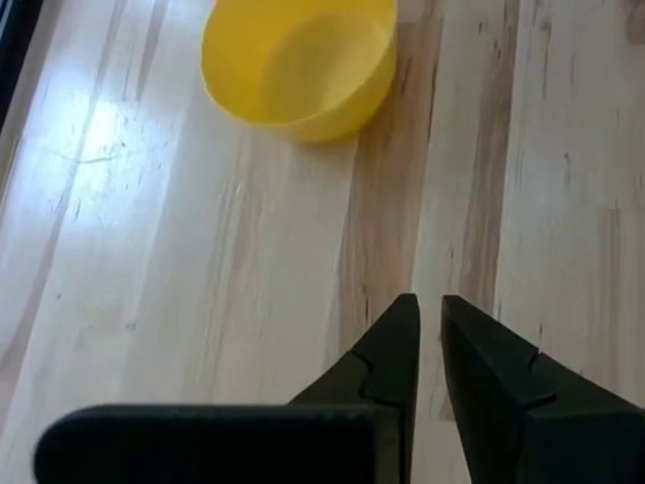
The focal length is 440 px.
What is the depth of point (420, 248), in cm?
24.2
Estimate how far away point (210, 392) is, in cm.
25.4
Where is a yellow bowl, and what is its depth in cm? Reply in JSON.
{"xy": [299, 53], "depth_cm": 29.3}
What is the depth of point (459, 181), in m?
0.246
